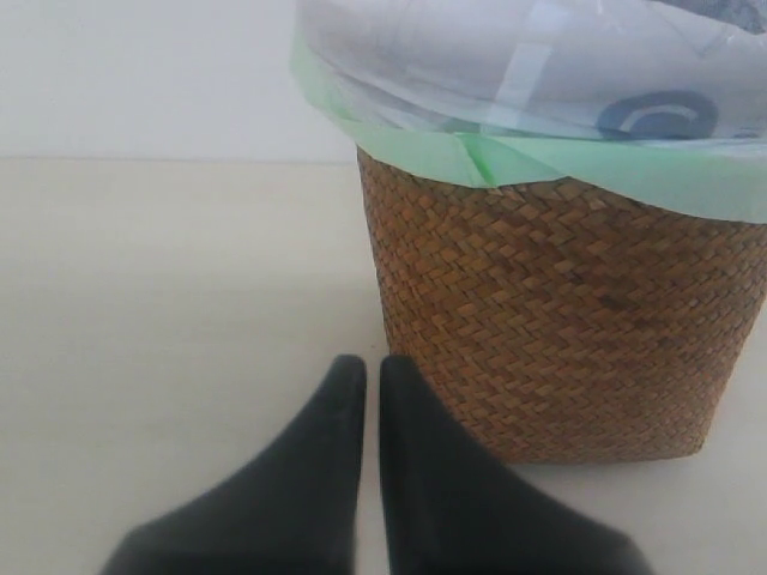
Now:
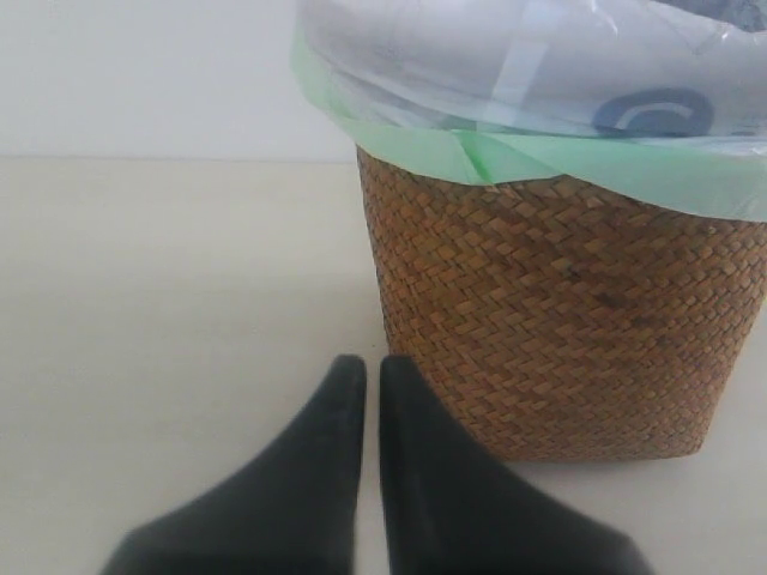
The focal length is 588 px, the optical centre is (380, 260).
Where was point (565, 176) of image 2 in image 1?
[568, 179]
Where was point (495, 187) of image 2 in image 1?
[498, 189]
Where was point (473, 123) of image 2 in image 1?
[477, 126]
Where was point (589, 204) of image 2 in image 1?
[592, 206]
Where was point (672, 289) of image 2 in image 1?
[675, 290]
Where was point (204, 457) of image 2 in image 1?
[204, 460]
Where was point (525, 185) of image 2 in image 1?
[528, 187]
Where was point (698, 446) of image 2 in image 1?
[698, 446]
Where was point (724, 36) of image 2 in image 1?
[730, 38]
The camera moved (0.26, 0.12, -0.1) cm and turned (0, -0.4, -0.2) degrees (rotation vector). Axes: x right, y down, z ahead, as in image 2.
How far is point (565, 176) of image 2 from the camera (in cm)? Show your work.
Same point in image 1: (568, 179)
Lens distortion: small
Corrected for the turn = (568, 179) rotated by (0, 0.4, 0.2) degrees = (573, 179)
Parallax in x = 573 − 565 = 8 px, too small to triangulate
Depth ≈ 20.9 cm
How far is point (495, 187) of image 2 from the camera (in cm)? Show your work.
Same point in image 1: (498, 189)
Lens distortion: small
Corrected for the turn = (498, 189) rotated by (0, 0.4, 0.2) degrees = (503, 189)
Parallax in x = 503 − 495 = 8 px, too small to triangulate
Depth ≈ 22.2 cm
